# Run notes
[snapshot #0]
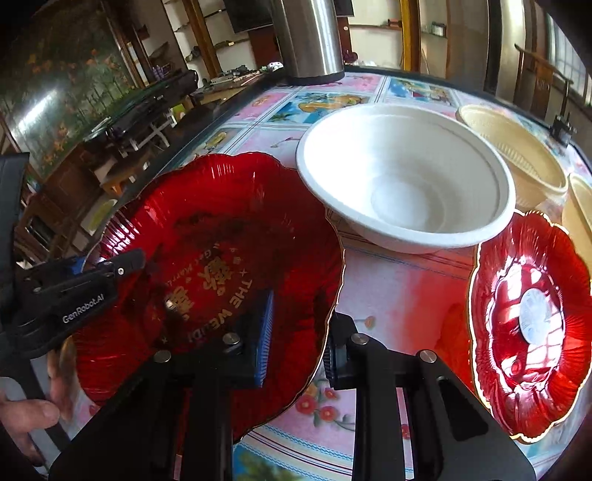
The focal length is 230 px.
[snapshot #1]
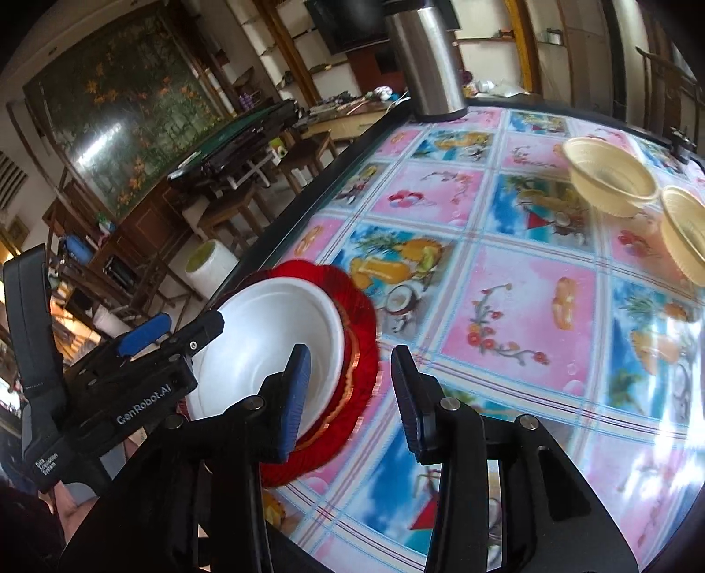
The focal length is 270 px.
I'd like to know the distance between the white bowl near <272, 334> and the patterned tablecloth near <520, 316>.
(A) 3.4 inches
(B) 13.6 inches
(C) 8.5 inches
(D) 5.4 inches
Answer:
C
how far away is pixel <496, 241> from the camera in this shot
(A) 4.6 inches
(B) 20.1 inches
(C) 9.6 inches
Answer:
C
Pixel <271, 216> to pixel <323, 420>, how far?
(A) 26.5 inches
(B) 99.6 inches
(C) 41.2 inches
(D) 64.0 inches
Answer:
D
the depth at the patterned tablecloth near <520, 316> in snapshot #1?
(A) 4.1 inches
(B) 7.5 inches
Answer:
B
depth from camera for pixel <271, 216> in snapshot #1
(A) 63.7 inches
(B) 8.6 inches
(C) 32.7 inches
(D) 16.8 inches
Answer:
A
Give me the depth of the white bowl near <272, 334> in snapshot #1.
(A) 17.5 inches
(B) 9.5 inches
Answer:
B
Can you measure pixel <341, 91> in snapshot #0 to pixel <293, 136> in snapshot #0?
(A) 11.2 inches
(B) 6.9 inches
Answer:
B
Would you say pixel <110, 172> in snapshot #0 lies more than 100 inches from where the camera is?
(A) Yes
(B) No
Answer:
B
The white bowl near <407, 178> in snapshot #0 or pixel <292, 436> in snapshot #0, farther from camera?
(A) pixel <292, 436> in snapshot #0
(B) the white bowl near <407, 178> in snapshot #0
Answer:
B
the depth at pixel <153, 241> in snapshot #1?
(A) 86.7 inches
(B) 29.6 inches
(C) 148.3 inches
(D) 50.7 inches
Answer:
A
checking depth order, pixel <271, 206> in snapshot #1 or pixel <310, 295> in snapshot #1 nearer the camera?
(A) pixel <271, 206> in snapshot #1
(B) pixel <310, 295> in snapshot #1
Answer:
B
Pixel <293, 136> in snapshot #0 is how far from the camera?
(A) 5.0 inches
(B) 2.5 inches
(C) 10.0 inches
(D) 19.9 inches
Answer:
C
